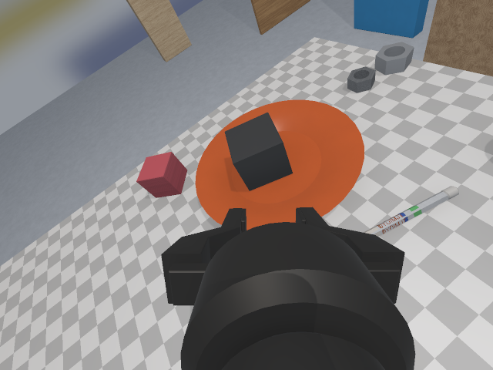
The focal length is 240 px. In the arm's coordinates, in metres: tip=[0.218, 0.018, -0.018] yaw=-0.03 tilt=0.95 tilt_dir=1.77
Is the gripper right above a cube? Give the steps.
Cube: at (258, 152)
Spot straight below the gripper: (288, 251)
Gap right in the image ≈ -0.009 m
Gap up in the image ≈ 0.070 m
Image right, in the arm's axes = (cos(yaw), sin(yaw)) = (cos(-0.03), sin(-0.03)) = (1.000, -0.030)
Image up, in the arm's axes = (-sin(yaw), cos(yaw)) = (0.030, 1.000)
Move = gap right · image right + gap up · image up = -0.009 · (1.000, -0.030) + 0.070 · (0.030, 1.000) = (-0.007, 0.070) m
New position = tip + move = (0.218, 0.018) + (-0.007, 0.070) = (0.211, 0.088) m
Distance to move = √((-0.007)² + 0.070²) = 0.070 m
Lined up (within 0.02 m)? 0.070 ≥ 0.02, so no
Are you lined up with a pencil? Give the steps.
Pencil: at (414, 211)
Spot straight below the gripper: (288, 251)
Gap right in the image ≈ 0.095 m
Gap up in the image ≈ 0.015 m
Image right, in the arm's axes = (cos(yaw), sin(yaw)) = (cos(-0.03), sin(-0.03)) = (1.000, -0.030)
Image up, in the arm's axes = (-sin(yaw), cos(yaw)) = (0.030, 1.000)
Move = gap right · image right + gap up · image up = 0.095 · (1.000, -0.030) + 0.015 · (0.030, 1.000) = (0.095, 0.012) m
New position = tip + move = (0.218, 0.018) + (0.095, 0.012) = (0.313, 0.030) m
Distance to move = √(0.095² + 0.012²) = 0.096 m
Lined up (within 0.02 m)? 0.096 ≥ 0.02, so no
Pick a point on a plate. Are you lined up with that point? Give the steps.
Plate: at (312, 157)
Spot straight below the gripper: (288, 251)
Gap right in the image ≈ 0.033 m
Gap up in the image ≈ 0.090 m
Image right, in the arm's axes = (cos(yaw), sin(yaw)) = (cos(-0.03), sin(-0.03)) = (1.000, -0.030)
Image up, in the arm's axes = (-sin(yaw), cos(yaw)) = (0.030, 1.000)
Move = gap right · image right + gap up · image up = 0.033 · (1.000, -0.030) + 0.090 · (0.030, 1.000) = (0.036, 0.089) m
New position = tip + move = (0.218, 0.018) + (0.036, 0.089) = (0.254, 0.107) m
Distance to move = √(0.036² + 0.089²) = 0.096 m
Lined up (within 0.02 m)? 0.096 ≥ 0.02, so no
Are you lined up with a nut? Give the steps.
Nut: at (361, 83)
Spot straight below the gripper: (288, 251)
Gap right in the image ≈ 0.101 m
Gap up in the image ≈ 0.173 m
Image right, in the arm's axes = (cos(yaw), sin(yaw)) = (cos(-0.03), sin(-0.03)) = (1.000, -0.030)
Image up, in the arm's axes = (-sin(yaw), cos(yaw)) = (0.030, 1.000)
Move = gap right · image right + gap up · image up = 0.101 · (1.000, -0.030) + 0.173 · (0.030, 1.000) = (0.106, 0.170) m
New position = tip + move = (0.218, 0.018) + (0.106, 0.170) = (0.324, 0.188) m
Distance to move = √(0.106² + 0.170²) = 0.200 m
Lined up (within 0.02 m)? 0.200 ≥ 0.02, so no
